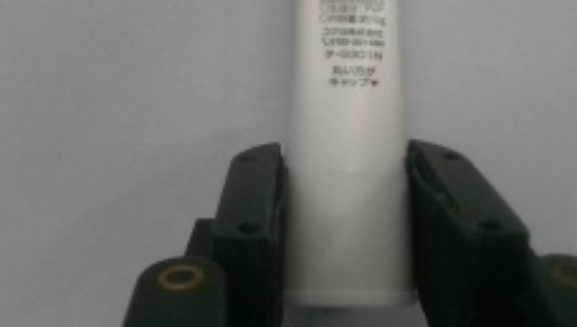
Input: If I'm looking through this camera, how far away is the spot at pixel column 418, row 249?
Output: around 86 mm
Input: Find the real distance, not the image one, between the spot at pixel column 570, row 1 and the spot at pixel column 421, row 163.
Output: around 69 mm
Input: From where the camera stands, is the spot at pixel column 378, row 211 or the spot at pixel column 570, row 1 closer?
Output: the spot at pixel column 378, row 211
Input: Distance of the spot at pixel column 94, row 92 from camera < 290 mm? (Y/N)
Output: Y
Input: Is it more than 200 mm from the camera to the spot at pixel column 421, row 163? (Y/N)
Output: N
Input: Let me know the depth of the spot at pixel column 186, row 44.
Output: around 121 mm
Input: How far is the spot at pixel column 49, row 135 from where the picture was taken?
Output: around 116 mm
